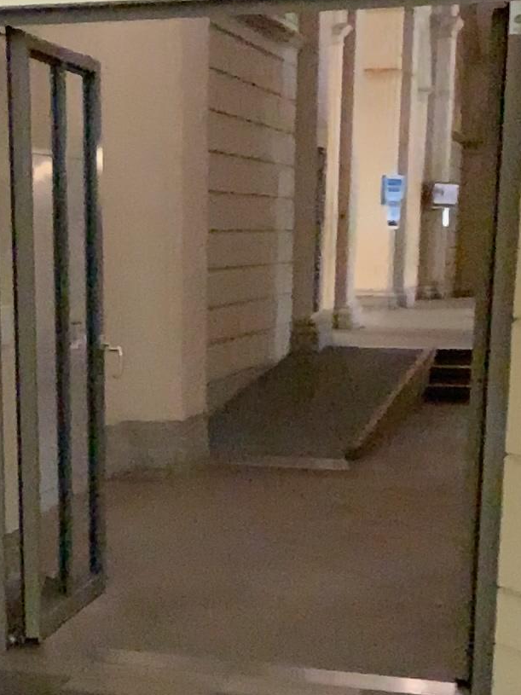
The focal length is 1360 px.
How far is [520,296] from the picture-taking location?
4.07 metres

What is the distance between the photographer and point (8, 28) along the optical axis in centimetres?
463

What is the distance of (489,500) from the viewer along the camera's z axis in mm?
4318

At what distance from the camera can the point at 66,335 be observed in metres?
4.96

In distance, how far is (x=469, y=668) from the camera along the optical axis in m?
4.31

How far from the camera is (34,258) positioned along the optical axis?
4.77m

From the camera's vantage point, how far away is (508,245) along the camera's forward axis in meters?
4.15
